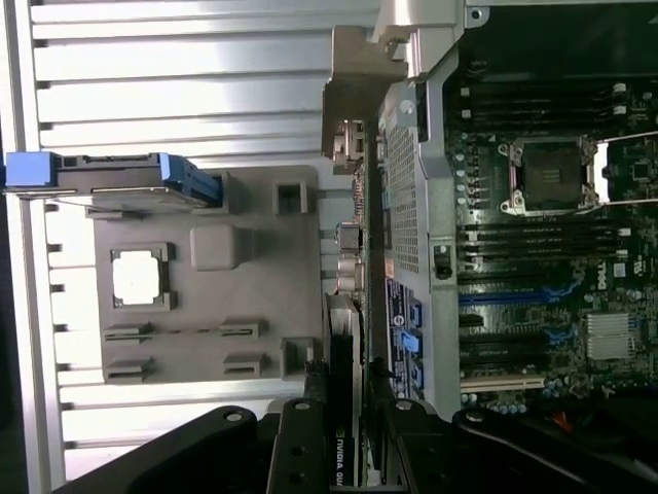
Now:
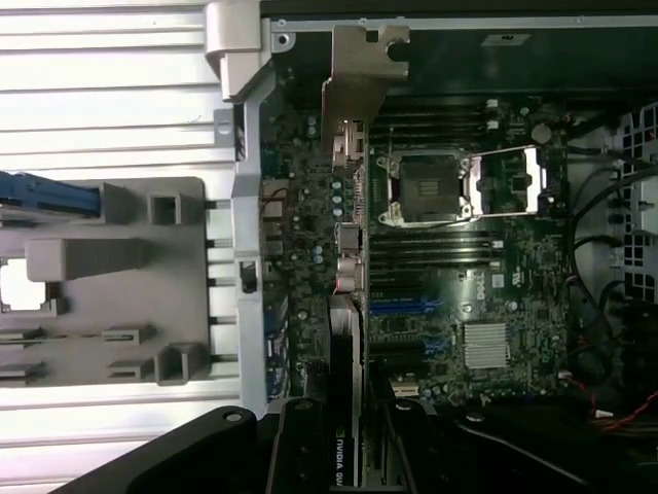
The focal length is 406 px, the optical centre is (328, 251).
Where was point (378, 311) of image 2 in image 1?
[500, 302]
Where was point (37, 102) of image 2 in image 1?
[144, 90]
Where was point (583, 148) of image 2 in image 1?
out of view
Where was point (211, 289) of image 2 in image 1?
[323, 282]
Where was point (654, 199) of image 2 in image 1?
out of view
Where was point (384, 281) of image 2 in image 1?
[505, 271]
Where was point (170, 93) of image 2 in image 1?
[280, 79]
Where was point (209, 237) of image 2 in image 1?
[321, 227]
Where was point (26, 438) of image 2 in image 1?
[133, 437]
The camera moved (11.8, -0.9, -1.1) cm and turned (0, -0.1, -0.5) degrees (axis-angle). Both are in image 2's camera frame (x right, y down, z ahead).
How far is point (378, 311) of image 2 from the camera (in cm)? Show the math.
Same point in image 1: (500, 302)
Lens distortion: small
With the camera's turn undone = (500, 302) rotated by (0, 0.1, 0.5) degrees = (500, 304)
Parallax in x = 500 - 378 = 122 px
Pixels from centre = 500 - 328 = 172 px
Depth = (focal length * move right - pixels from centre * move ahead) / parallax = (406 * 11.8 - 172 * (-1.1)) / 122 = (4790.8 - (-189.2)) / 122 = 4980 / 122 = 40.8 cm
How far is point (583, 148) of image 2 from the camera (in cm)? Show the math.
Same point in image 1: out of view, so can't triangulate
Estimated depth: about 41.6 cm
